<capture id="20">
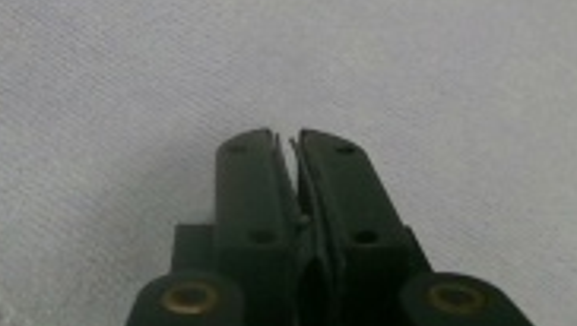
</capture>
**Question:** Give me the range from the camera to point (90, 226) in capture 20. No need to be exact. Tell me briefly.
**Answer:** Roughly 4 in.

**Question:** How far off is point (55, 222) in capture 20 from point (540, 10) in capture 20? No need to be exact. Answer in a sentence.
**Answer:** My estimate is 5 in.

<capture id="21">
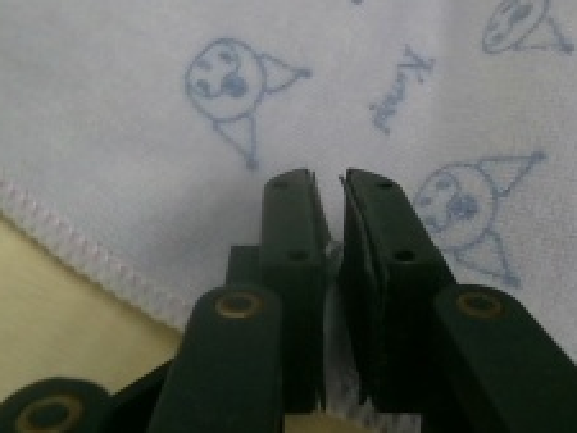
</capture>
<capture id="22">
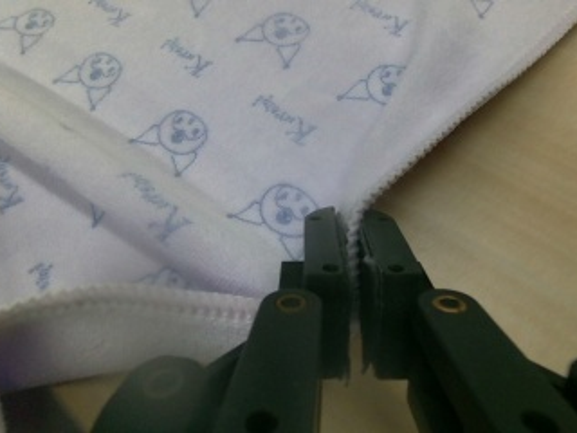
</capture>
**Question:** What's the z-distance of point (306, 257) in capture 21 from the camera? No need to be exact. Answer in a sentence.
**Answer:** It's roughly 3 in from the lens.

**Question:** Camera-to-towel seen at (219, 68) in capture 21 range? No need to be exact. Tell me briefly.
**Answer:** Around 5 in.

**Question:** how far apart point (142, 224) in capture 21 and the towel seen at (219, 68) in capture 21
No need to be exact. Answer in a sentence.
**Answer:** That's roughly 2 in.

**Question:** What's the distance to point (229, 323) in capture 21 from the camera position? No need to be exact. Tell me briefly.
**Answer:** Around 3 in.

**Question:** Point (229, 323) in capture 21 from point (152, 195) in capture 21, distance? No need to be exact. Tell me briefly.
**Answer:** Around 2 in.

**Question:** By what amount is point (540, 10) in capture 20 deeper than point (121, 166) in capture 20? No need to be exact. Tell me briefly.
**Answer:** 3 in, approximately.

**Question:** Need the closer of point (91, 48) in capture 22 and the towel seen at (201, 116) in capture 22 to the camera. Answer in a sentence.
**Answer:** That's the towel seen at (201, 116) in capture 22.

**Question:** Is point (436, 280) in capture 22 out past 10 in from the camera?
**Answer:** No

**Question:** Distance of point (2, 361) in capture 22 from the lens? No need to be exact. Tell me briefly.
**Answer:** 5 in, roughly.

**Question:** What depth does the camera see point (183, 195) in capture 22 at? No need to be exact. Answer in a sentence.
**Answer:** I'd say 6 in.

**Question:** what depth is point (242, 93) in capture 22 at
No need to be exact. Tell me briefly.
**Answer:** 7 in or so.

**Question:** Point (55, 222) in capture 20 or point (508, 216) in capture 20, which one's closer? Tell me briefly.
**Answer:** Closer: point (55, 222) in capture 20

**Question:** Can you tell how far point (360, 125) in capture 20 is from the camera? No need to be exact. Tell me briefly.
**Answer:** Somewhere near 6 in.

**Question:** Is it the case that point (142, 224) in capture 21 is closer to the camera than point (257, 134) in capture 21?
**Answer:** Yes

